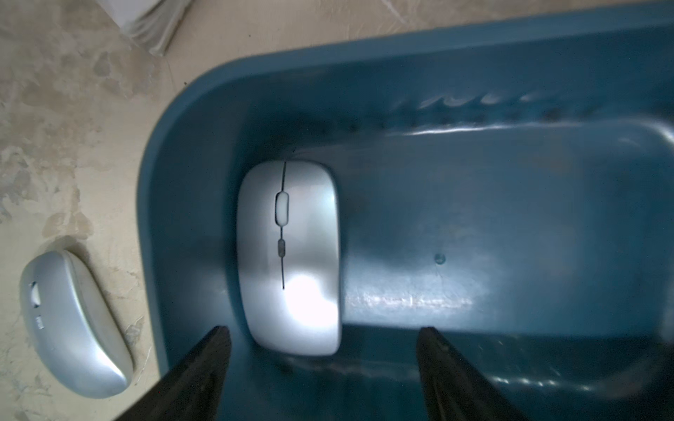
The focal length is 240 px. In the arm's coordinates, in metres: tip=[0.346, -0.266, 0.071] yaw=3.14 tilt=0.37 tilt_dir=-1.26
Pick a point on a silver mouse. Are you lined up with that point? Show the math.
Silver mouse: at (286, 212)
Where the gripper would land: (331, 308)
Error right in the picture: about -0.022 m
Error up in the picture: about 0.044 m
Picture right, in the arm's axes = (cos(yaw), sin(yaw)) = (cos(3.14), sin(3.14)) = (-1.000, 0.002)
Picture up, in the arm's axes = (-sin(yaw), cos(yaw)) = (-0.002, -1.000)
Move = error right * picture right + error up * picture up = -0.022 * (-1.000, 0.002) + 0.044 * (-0.002, -1.000) = (0.022, -0.044) m
New position = tip + move = (0.346, -0.266) + (0.022, -0.044) = (0.368, -0.310) m
Distance to move = sqrt(0.022^2 + (-0.044)^2) = 0.049 m
Lined up (within 0.02 m)? 0.049 >= 0.02, so no
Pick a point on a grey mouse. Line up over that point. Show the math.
Grey mouse: at (73, 332)
Where the gripper would land: (331, 308)
Error right in the picture: about -0.171 m
Error up in the picture: about -0.034 m
Picture right, in the arm's axes = (cos(yaw), sin(yaw)) = (cos(3.14), sin(3.14)) = (-1.000, 0.002)
Picture up, in the arm's axes = (-sin(yaw), cos(yaw)) = (-0.002, -1.000)
Move = error right * picture right + error up * picture up = -0.171 * (-1.000, 0.002) + (-0.034) * (-0.002, -1.000) = (0.171, 0.034) m
New position = tip + move = (0.346, -0.266) + (0.171, 0.034) = (0.517, -0.232) m
Distance to move = sqrt(0.171^2 + 0.034^2) = 0.174 m
Lined up to begin with (within 0.02 m)? 0.174 >= 0.02, so no
